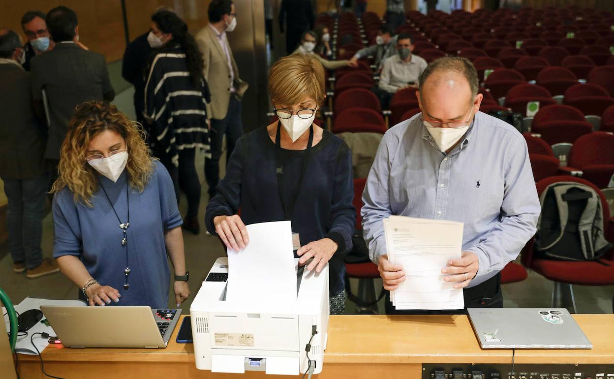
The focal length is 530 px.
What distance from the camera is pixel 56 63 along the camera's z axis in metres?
3.48

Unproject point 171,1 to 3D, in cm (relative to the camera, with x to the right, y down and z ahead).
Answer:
(-193, -267, 752)

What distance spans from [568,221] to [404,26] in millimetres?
10981

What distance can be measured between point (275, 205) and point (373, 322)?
51 cm

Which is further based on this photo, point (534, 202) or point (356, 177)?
point (356, 177)

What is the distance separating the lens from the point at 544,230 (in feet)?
9.96

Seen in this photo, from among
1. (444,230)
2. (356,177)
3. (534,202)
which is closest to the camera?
(444,230)

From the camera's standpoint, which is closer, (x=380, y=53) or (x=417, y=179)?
(x=417, y=179)

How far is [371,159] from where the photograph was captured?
3805 millimetres

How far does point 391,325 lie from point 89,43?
18.3ft

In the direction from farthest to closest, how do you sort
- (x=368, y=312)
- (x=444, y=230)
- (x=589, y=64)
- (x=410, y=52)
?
1. (x=589, y=64)
2. (x=410, y=52)
3. (x=368, y=312)
4. (x=444, y=230)

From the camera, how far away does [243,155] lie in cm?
183

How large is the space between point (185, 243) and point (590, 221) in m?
2.96

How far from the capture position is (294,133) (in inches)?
69.5

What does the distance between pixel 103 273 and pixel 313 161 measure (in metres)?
0.90

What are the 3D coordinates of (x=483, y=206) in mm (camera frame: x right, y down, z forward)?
(565, 54, 1690)

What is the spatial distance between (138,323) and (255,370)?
15.7 inches

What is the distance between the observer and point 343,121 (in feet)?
16.1

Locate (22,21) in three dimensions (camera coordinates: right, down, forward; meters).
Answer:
(-2.18, -1.29, 4.05)

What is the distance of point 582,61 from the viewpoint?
805 cm

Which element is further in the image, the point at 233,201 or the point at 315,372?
the point at 233,201

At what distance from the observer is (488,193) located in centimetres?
168

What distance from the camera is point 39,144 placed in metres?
3.70
